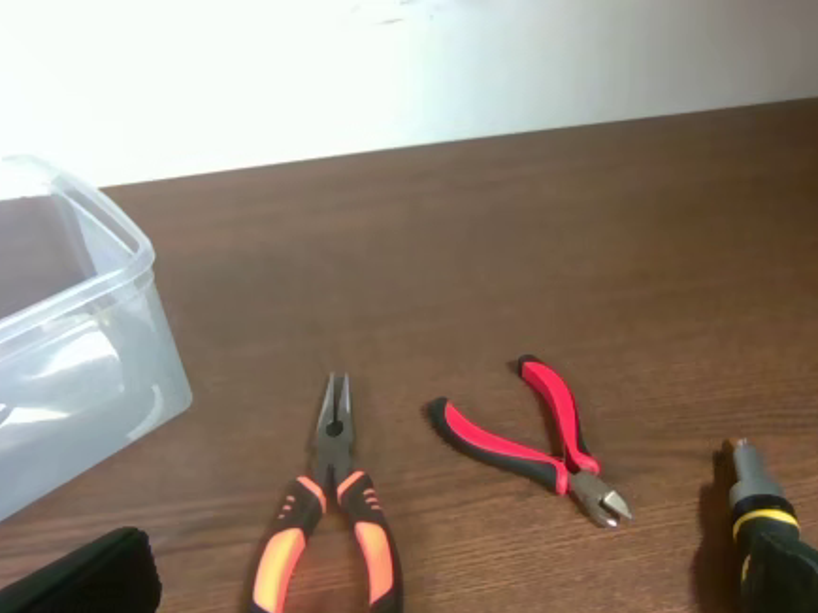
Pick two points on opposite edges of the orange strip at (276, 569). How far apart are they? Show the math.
Real size ≈ 3.3 cm
Opposite edges: (264, 610), (289, 529)
Apparent size = √((289 − 264)² + (610 − 529)²) = 85 px
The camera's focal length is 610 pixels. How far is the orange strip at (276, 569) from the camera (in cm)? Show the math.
Depth = focal length × real size ÷ apparent size = 610 × 3.3 ÷ 85 = 23.7 cm
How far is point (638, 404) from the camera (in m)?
0.326
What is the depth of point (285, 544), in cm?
25.3
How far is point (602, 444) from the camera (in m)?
0.307
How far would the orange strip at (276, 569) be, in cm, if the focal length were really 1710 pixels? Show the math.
Depth = focal length × real size ÷ apparent size = 1710 × 3.3 ÷ 85 = 66.4 cm
